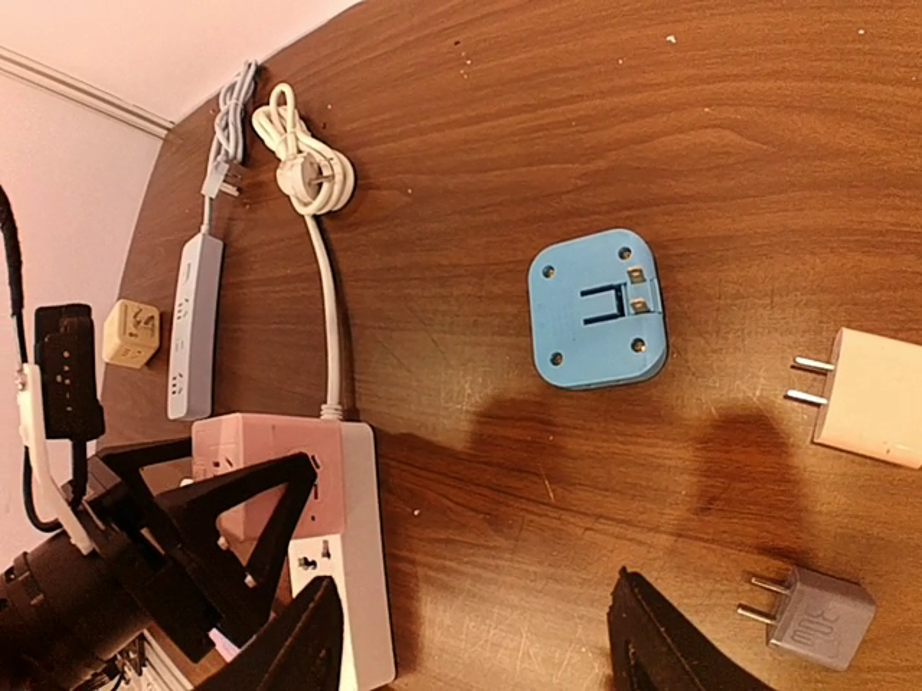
Q: How far ahead of the fingertips is the white power strip at (190,395), measured along the gripper's pointing direction? Roughly is fine.
A: 0.25 m
Q: With a tolerance of 0.03 m, is the gripper pointed at the blue plug? Return a boolean.
A: False
Q: Tell me which way, left or right, the TCP should go for the white power strip at (190,395).
A: Left
Q: Advance the TCP 0.33 m along its approach direction: would it remain short of the blue plug? Return a boolean.
A: False
